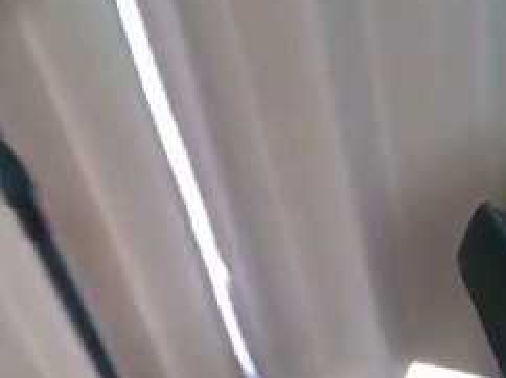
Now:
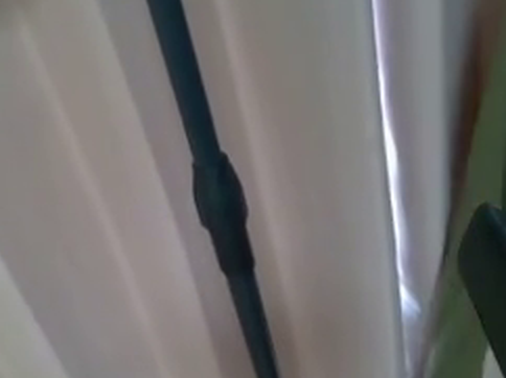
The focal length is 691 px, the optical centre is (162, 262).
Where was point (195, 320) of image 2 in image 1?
[48, 299]
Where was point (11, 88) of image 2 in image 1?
out of view
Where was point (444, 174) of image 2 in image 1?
[224, 166]
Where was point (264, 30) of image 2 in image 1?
[64, 62]
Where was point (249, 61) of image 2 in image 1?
[59, 86]
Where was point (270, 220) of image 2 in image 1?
[100, 213]
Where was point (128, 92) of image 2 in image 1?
out of view
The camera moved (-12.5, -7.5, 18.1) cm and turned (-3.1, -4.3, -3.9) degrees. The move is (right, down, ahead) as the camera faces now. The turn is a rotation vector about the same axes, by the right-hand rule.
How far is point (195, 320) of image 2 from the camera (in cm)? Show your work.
Match in image 1: (48, 299)
Lens distortion: small
Without the rotation = (48, 299) rotated by (3.1, 4.3, 3.9) degrees = (100, 255)
Disparity in x = 100 - 195 = -95 px
Pixels from centre = 100 - 162 = -62 px
Depth = (focal length * move right - pixels from centre * move ahead) / disparity = (691 * (-12.5) - (-62) * 18.1) / (-95) = (-8637.5 - (-1122.2)) / (-95) = -7515.3 / (-95) = 79.1 cm
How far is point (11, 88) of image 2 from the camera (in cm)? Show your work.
Match in image 1: out of view, so can't triangulate
Estimated depth ~ 60.8 cm
